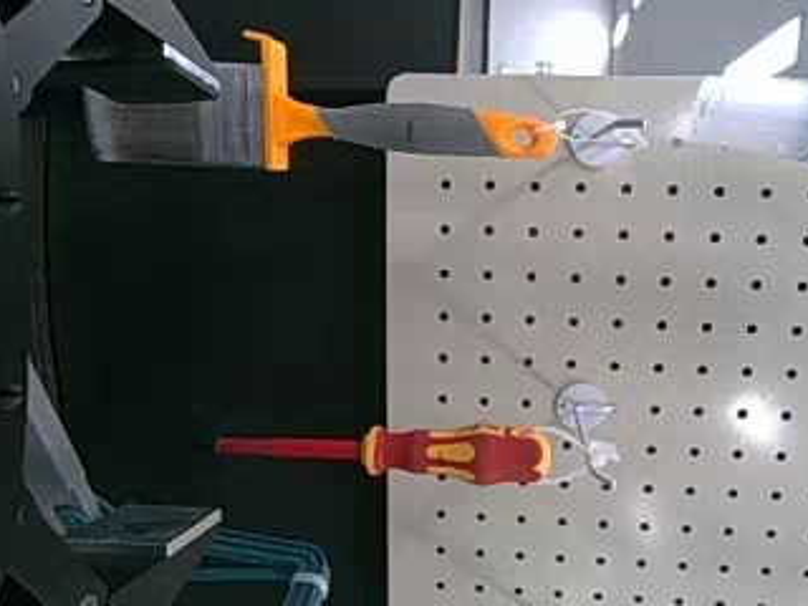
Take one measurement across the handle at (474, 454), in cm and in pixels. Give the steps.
Physical size ≈ 9.9 cm
Edges: (362, 454), (551, 454)
Size in the image = 551 - 362 = 189 px
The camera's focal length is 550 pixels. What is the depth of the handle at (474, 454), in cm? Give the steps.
Distance = focal length · physical size / size in the image = 550 · 9.9 / 189 = 28.8 cm
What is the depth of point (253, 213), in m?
0.38
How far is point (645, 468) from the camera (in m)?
0.38
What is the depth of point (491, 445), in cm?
28.3
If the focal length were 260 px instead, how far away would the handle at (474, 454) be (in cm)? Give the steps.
Distance = focal length · physical size / size in the image = 260 · 9.9 / 189 = 13.6 cm
